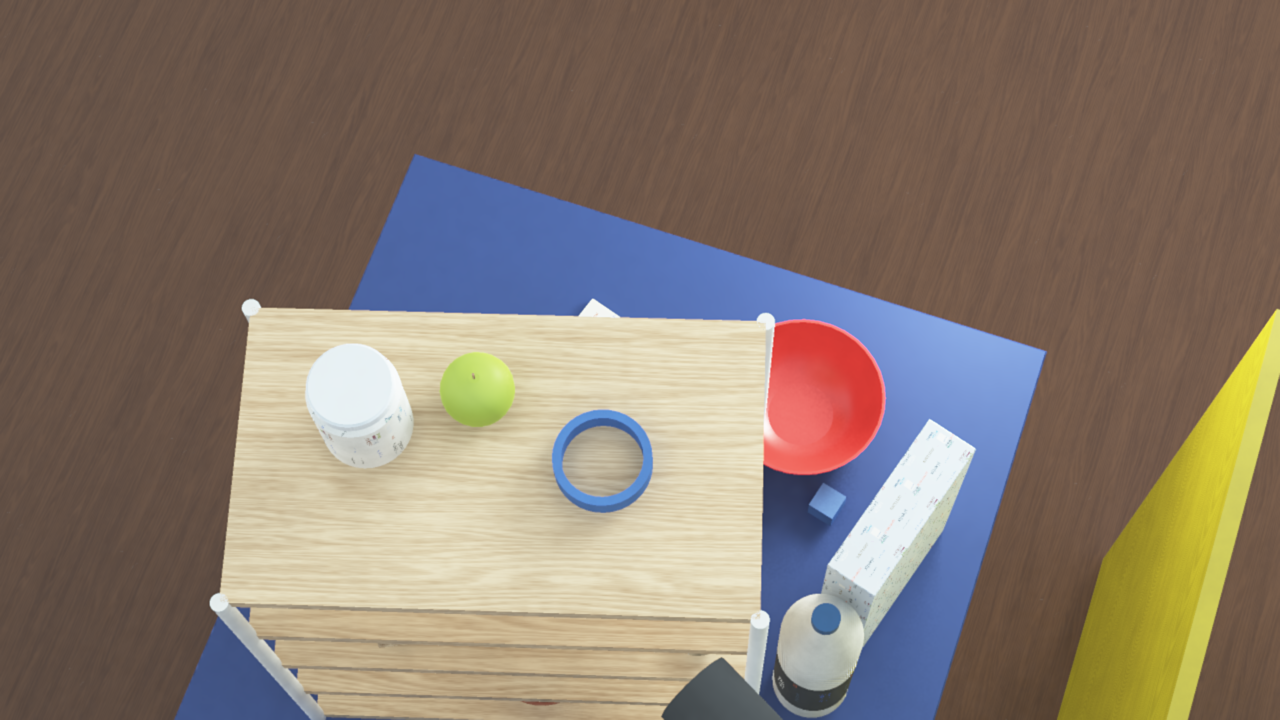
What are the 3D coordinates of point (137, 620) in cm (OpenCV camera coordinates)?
(-77.3, 40.1, 330.4)

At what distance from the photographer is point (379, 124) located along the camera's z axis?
3.587 metres

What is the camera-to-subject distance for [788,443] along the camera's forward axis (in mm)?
2572

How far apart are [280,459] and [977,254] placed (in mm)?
1742

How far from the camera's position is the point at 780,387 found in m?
2.597

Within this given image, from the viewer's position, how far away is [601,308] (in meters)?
2.631

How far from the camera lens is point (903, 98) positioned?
11.747 ft

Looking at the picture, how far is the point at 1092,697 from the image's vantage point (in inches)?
112.58

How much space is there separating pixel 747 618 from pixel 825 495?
59.8 centimetres

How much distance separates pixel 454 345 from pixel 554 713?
0.596 meters

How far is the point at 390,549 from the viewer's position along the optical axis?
1.969m

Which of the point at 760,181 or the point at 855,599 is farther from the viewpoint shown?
the point at 760,181

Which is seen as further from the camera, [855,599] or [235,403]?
[235,403]

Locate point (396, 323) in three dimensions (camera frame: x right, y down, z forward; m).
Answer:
(-0.232, -0.035, 2.046)

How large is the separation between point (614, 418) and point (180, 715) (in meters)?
0.796

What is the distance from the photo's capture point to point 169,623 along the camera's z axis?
3301mm
